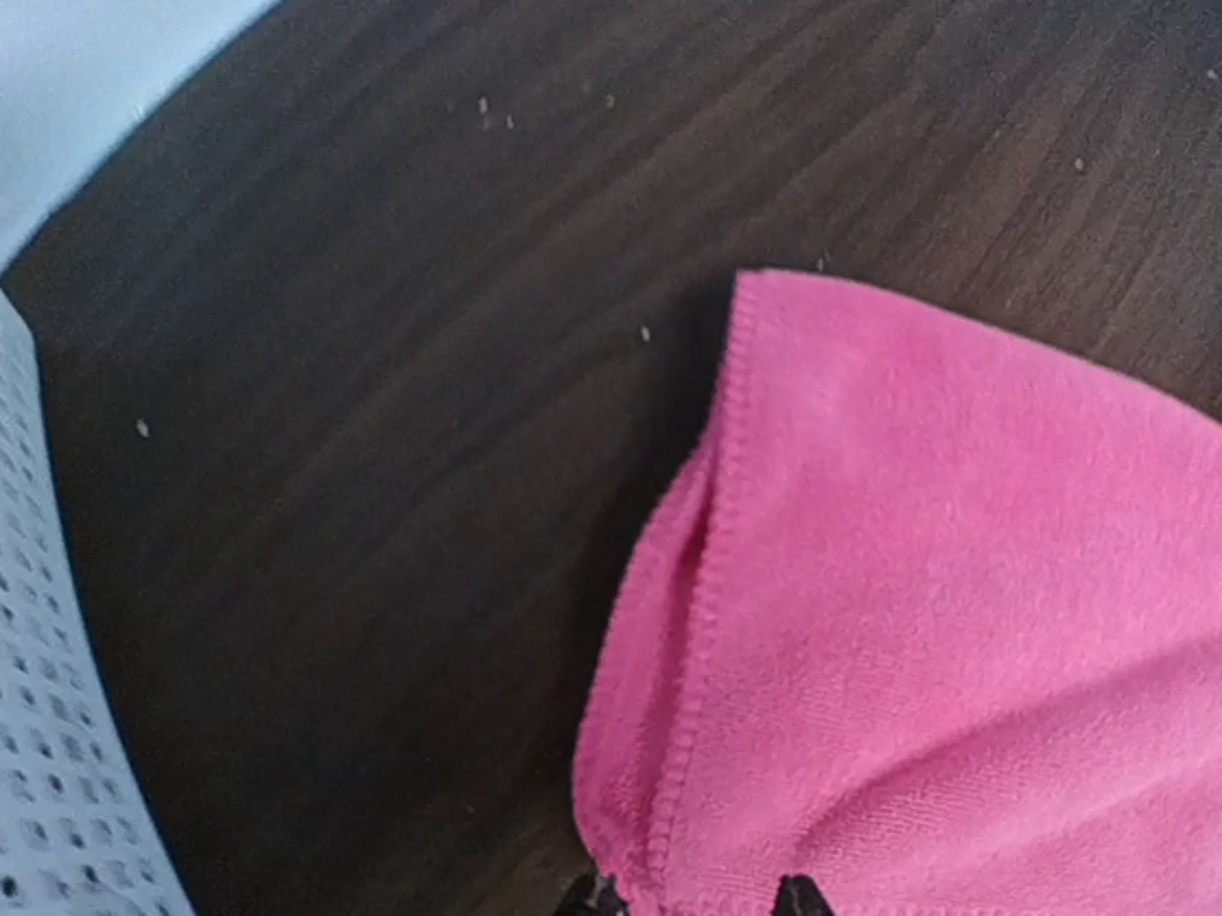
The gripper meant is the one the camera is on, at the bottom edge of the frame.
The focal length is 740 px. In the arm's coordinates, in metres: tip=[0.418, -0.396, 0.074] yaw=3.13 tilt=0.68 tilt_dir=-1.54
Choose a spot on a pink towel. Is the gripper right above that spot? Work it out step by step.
Pink towel: pixel (984, 643)
Going straight down, the gripper lands at: (700, 850)
Error right in the picture ≈ 0.059 m
Error up in the picture ≈ 0.042 m
Picture right, in the arm's axes = (cos(yaw), sin(yaw)) = (cos(3.13), sin(3.13)) = (-1.000, 0.012)
Picture up, in the arm's axes = (-sin(yaw), cos(yaw)) = (-0.012, -1.000)
Move = error right × picture right + error up × picture up = 0.059 × (-1.000, 0.012) + 0.042 × (-0.012, -1.000) = (-0.060, -0.041) m
Target = tip + move = (0.418, -0.396) + (-0.060, -0.041) = (0.358, -0.437) m
Distance to move = √((-0.060)² + (-0.041)²) = 0.073 m
Lined up (within 0.02 m)? 0.073 ≥ 0.02, so no
